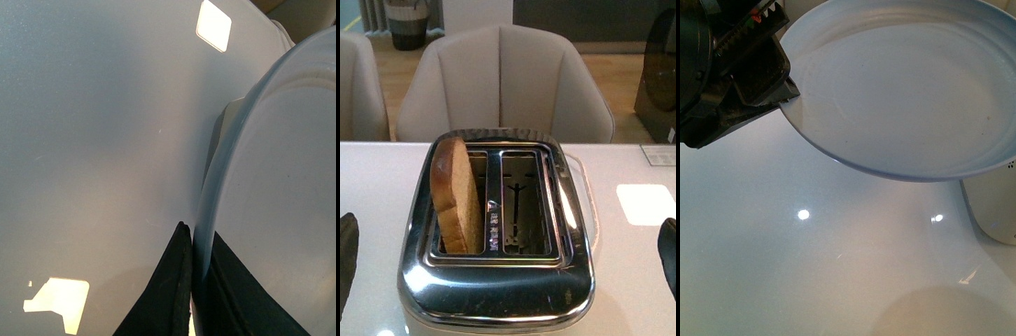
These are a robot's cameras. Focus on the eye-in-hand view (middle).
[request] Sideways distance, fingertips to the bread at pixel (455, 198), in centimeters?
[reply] 2.6 cm to the left
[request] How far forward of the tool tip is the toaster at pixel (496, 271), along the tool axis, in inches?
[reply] 4.3 in
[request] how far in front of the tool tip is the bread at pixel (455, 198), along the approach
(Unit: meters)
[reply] 0.157 m
